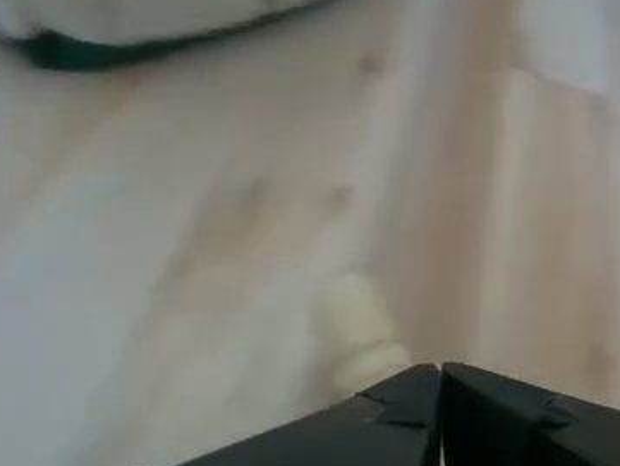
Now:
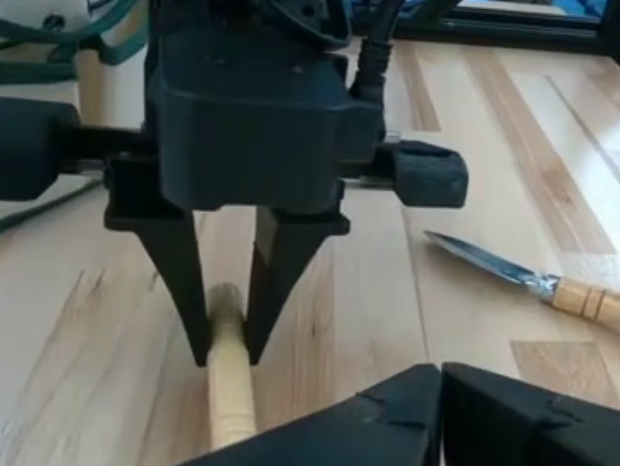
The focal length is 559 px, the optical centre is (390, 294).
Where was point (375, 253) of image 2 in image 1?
out of view
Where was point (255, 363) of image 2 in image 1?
hidden
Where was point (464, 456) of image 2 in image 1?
on the gripper
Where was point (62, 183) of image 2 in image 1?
[226, 7]
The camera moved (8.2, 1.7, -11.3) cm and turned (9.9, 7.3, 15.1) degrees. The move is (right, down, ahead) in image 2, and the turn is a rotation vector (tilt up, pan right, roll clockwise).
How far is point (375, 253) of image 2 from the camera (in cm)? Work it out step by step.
Same point in image 1: out of view, so can't triangulate
Estimated depth: about 32.2 cm
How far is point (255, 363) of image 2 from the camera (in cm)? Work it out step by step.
Same point in image 1: hidden, so can't triangulate
Estimated depth: about 24.2 cm
